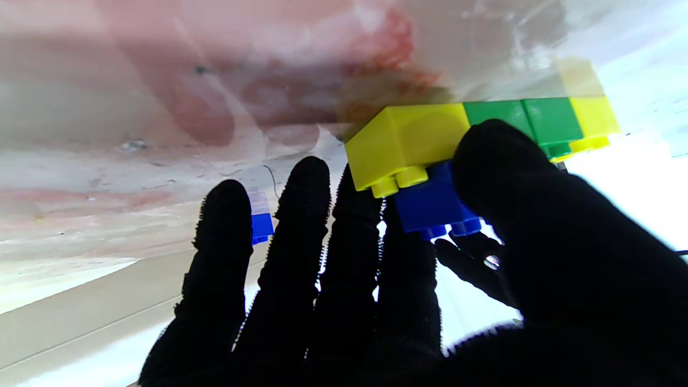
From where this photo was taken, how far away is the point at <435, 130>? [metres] 0.089 metres
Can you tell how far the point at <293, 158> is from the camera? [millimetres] 116 millimetres
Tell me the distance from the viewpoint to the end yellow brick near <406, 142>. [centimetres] 8.5 centimetres
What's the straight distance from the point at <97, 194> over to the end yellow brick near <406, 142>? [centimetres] 10.8 centimetres
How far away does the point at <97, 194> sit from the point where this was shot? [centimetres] 10.4 centimetres
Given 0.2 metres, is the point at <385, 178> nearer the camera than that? yes
